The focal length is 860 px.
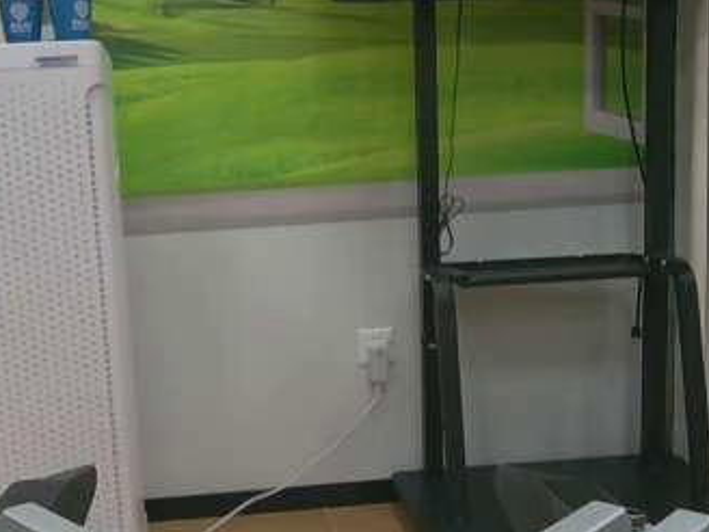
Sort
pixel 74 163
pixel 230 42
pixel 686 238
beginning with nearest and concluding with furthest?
pixel 74 163 → pixel 230 42 → pixel 686 238

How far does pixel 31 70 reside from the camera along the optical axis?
1356 millimetres

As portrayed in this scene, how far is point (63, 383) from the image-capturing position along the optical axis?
1433 millimetres

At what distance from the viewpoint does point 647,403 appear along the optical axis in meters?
2.09

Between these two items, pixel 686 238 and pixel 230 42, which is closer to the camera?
pixel 230 42

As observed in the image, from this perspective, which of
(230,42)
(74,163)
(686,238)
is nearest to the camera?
(74,163)

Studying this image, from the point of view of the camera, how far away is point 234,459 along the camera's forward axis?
2029 millimetres

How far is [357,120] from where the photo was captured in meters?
1.98

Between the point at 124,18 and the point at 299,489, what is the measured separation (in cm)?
117.4

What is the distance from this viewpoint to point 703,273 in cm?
204.2

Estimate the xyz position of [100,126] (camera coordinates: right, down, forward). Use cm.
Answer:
(-41.8, -22.9, 137.1)

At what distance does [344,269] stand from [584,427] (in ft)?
2.42

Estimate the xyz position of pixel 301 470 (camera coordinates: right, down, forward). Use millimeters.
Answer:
(-132, 499, 2065)

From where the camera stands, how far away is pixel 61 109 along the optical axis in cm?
137.4

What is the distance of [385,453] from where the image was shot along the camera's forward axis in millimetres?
2103

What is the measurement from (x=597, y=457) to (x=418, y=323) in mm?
571

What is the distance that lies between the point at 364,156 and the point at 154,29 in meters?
0.55

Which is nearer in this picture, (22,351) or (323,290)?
(22,351)

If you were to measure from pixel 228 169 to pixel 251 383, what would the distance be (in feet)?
1.67

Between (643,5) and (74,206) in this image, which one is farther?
(643,5)

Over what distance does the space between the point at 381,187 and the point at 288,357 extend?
1.499 ft

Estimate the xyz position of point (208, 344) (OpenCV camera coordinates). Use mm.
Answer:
(-345, 186, 1979)

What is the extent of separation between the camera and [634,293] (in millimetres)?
2177
